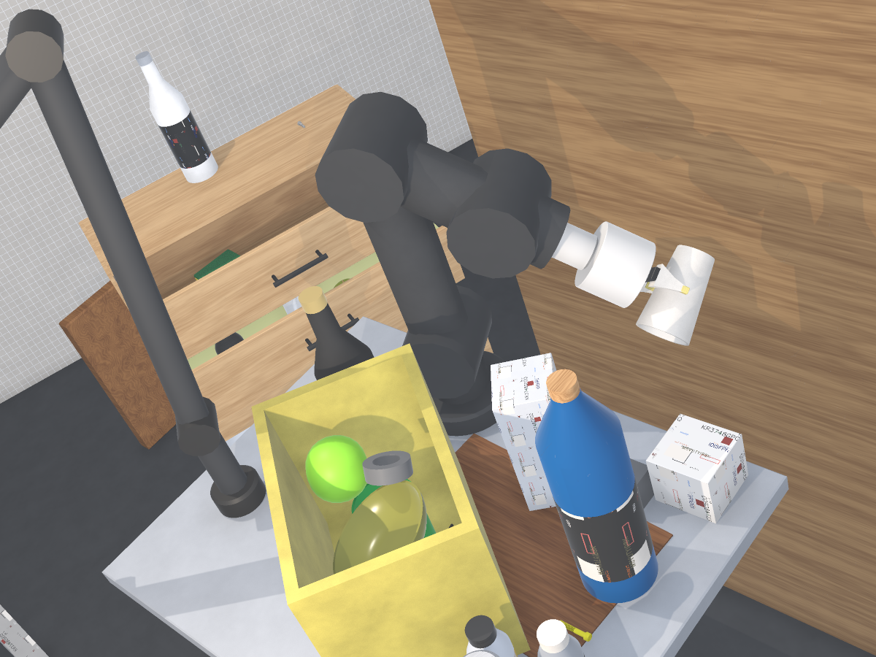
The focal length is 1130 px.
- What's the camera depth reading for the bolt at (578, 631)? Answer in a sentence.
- The bolt at (578, 631) sits about 1.23m away.
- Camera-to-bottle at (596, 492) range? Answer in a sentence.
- I'd say 1.13m.
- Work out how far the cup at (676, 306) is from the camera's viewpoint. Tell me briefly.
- Depth: 1.30m.
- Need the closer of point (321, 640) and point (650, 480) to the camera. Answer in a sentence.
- The nearer one is point (321, 640).
